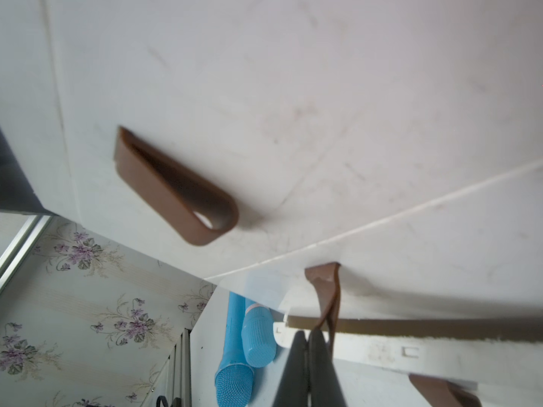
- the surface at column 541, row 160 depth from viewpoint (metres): 0.037
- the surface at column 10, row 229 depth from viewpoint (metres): 0.592
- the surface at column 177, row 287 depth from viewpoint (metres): 0.707
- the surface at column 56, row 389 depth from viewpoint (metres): 0.646
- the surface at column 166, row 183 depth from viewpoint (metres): 0.070
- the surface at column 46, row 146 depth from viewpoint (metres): 0.097
